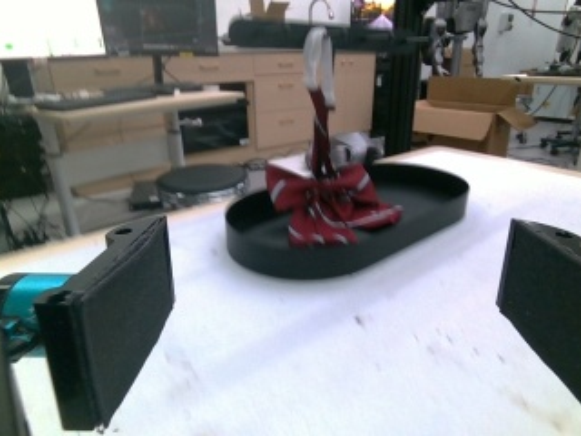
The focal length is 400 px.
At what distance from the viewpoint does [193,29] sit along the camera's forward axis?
71.64 inches

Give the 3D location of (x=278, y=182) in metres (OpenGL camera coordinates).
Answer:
(-0.012, 0.037, -0.409)

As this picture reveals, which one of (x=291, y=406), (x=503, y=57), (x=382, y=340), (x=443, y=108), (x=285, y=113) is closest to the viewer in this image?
(x=291, y=406)

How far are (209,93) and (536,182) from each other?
150.5 cm

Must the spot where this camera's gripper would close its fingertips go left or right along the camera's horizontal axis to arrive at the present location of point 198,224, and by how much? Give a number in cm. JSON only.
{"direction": "left", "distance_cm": 11.0}

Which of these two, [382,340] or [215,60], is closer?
[382,340]

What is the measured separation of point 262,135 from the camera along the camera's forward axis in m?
3.08

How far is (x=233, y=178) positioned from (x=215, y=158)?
1.63 m

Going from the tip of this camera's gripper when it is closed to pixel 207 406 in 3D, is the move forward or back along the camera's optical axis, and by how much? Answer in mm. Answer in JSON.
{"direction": "forward", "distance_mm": 95}

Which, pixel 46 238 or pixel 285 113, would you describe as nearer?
pixel 46 238

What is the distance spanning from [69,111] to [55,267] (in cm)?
112.9

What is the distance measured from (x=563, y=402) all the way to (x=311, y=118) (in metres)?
3.26

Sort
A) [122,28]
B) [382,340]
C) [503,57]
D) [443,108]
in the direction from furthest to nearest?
1. [503,57]
2. [443,108]
3. [122,28]
4. [382,340]

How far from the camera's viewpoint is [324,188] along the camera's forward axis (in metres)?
0.40

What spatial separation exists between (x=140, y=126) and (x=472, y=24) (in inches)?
106.42

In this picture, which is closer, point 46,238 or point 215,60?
point 46,238

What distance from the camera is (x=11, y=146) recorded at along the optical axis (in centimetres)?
231.6

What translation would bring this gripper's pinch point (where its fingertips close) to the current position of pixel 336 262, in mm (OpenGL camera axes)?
(26, -28, -202)

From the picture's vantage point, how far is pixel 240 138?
302.1 centimetres

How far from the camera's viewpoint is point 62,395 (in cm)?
6.1

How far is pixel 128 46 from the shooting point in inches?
67.34

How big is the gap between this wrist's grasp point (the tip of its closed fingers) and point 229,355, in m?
0.16

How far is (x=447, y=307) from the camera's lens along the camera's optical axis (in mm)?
282

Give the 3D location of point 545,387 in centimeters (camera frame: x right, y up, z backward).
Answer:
(14.1, -9.4, -21.4)

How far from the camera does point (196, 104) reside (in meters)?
1.57

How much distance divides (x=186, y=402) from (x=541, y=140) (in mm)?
4189

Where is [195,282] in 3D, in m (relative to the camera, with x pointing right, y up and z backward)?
(-0.077, -0.052, -0.321)
